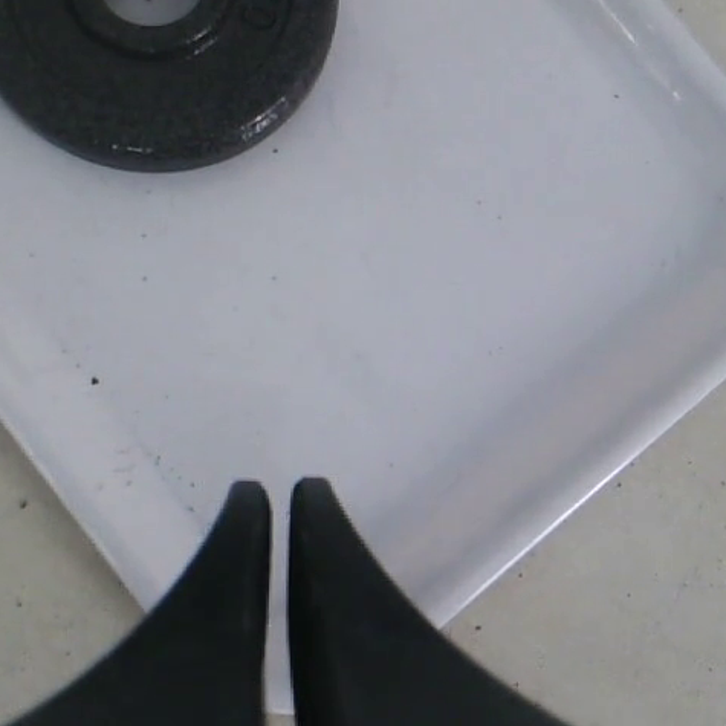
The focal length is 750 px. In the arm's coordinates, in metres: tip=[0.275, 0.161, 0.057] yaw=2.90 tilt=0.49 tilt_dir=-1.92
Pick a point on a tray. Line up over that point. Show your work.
Tray: pixel (445, 301)
Spot straight below the gripper: (265, 492)
Error right in the image ≈ 0.046 m
Error up in the image ≈ 0.048 m
Image right, in the arm's axes = (cos(yaw), sin(yaw)) = (cos(2.90), sin(2.90)) = (-0.971, 0.239)
Image up, in the arm's axes = (-sin(yaw), cos(yaw)) = (-0.239, -0.971)
Move = error right × image right + error up × image up = 0.046 × (-0.971, 0.239) + 0.048 × (-0.239, -0.971) = (-0.056, -0.036) m
Target = tip + move = (0.275, 0.161) + (-0.056, -0.036) = (0.219, 0.125) m
Length of the move = √((-0.056)² + (-0.036)²) = 0.067 m
Lined up before moving (within 0.02 m)? 0.067 ≥ 0.02, so no
